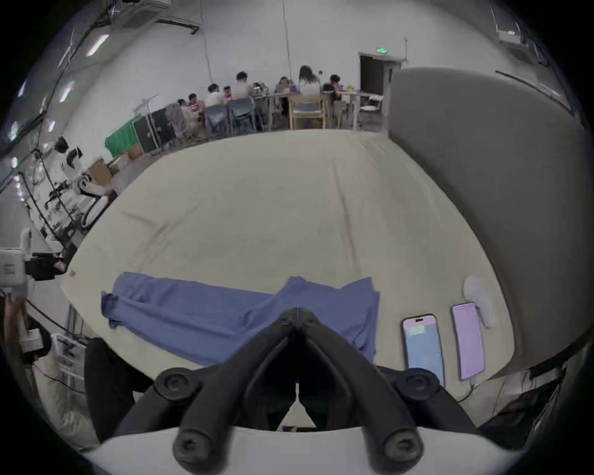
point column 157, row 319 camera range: 11.3 in.
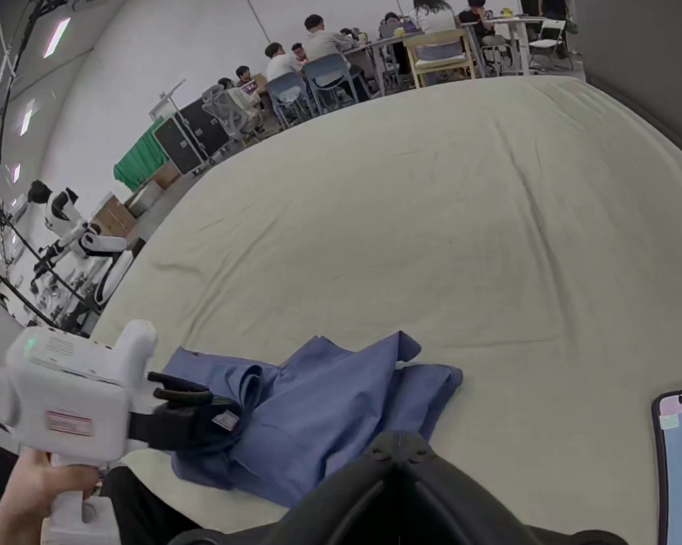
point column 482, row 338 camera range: 10.2 in.
